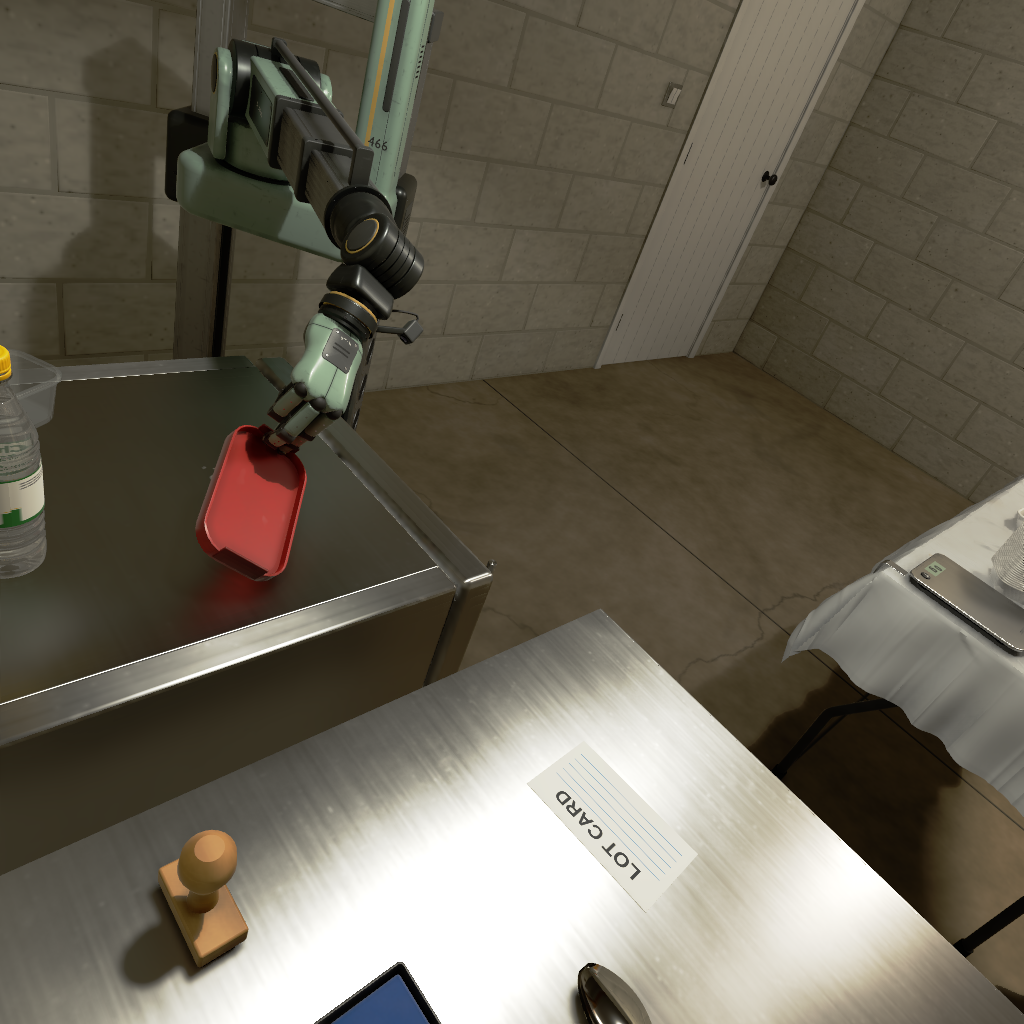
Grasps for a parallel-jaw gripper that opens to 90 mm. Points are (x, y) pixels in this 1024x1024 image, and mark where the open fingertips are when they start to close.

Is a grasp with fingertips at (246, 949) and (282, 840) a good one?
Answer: No

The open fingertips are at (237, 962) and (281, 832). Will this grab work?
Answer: No

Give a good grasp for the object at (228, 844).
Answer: [[156, 879], [253, 877]]

